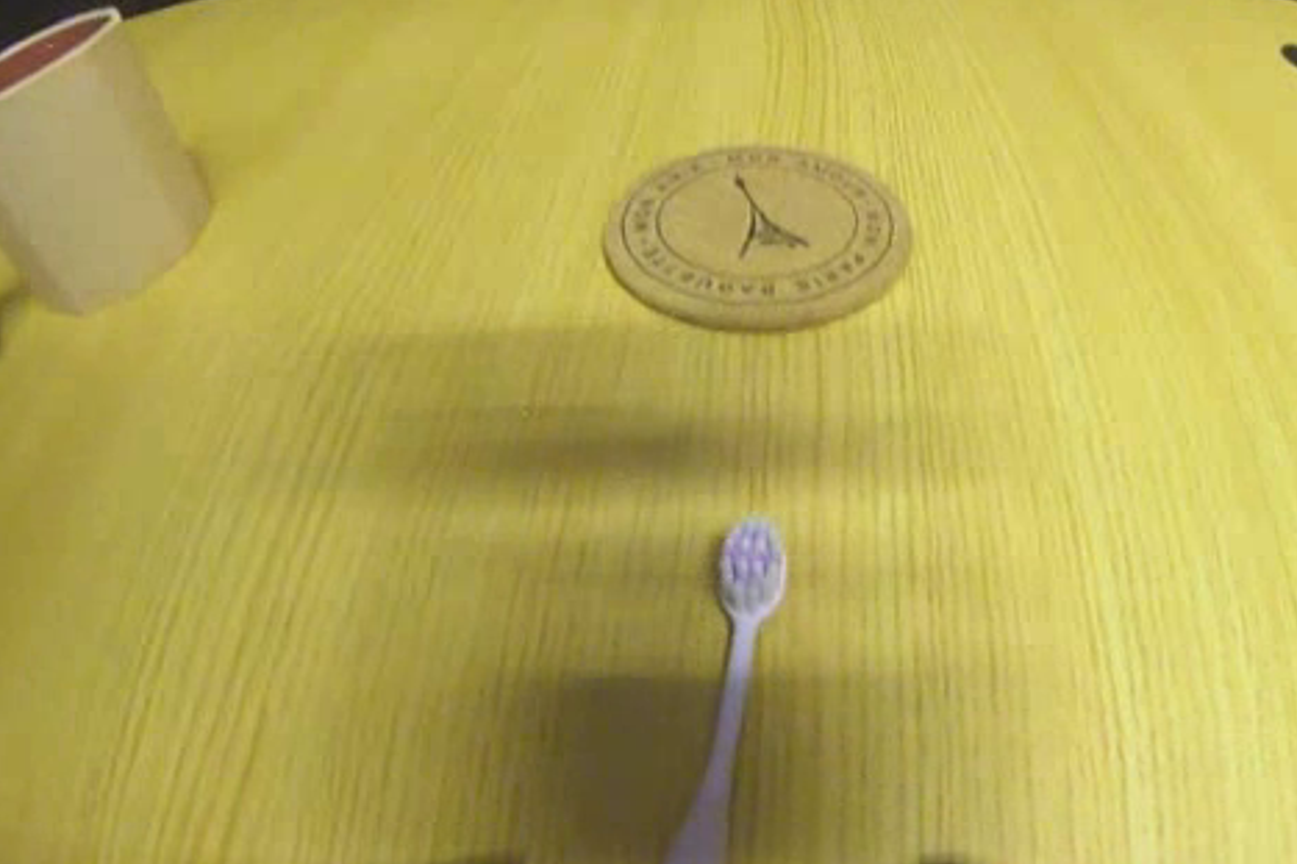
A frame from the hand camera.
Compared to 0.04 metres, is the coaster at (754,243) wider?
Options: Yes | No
Yes

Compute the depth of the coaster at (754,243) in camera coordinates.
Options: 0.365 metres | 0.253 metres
0.253 metres

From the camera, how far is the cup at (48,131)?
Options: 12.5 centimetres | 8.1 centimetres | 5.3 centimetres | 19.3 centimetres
19.3 centimetres

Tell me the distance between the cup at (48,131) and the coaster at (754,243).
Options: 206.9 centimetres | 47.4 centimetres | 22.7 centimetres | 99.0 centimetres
22.7 centimetres

